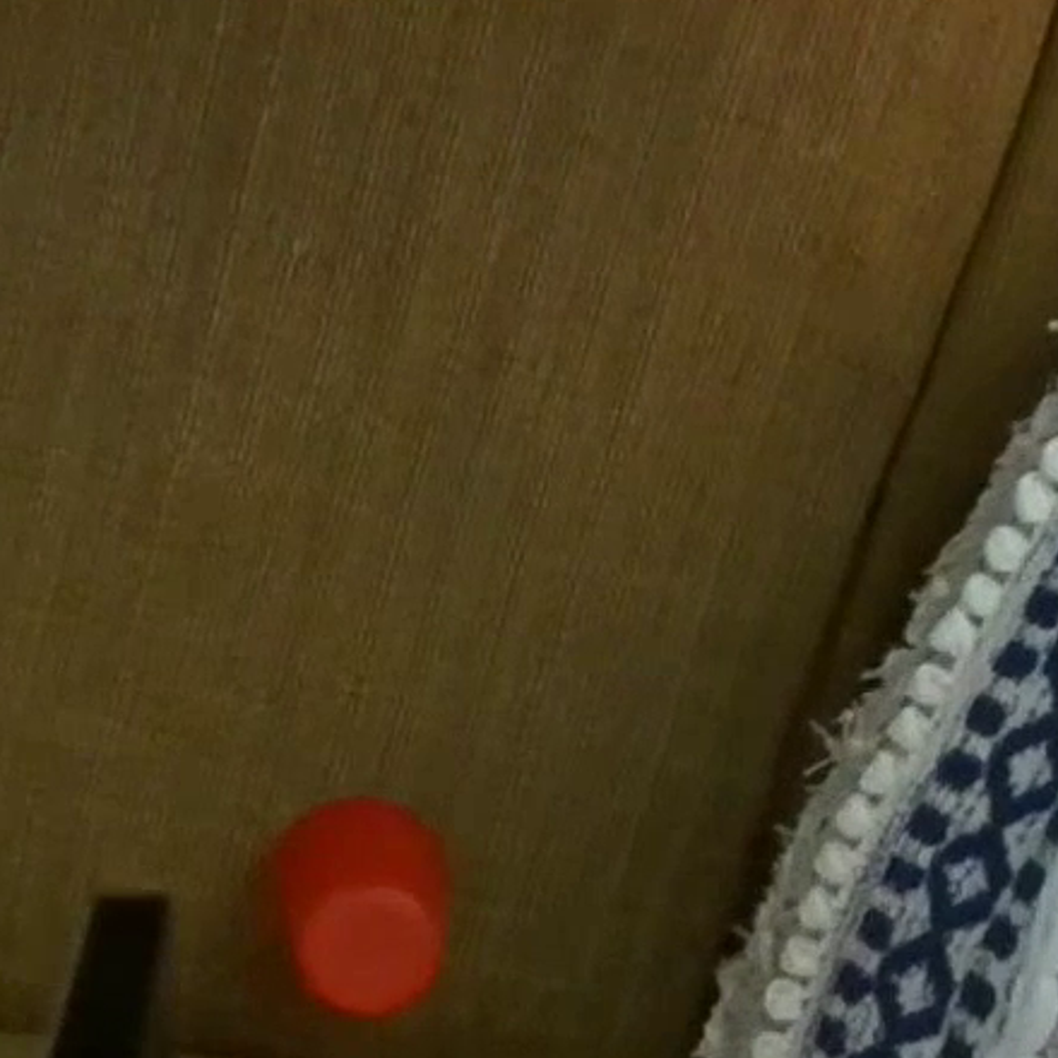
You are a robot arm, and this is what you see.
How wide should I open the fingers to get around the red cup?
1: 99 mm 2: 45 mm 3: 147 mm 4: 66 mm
4
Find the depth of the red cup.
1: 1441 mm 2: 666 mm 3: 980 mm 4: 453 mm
2
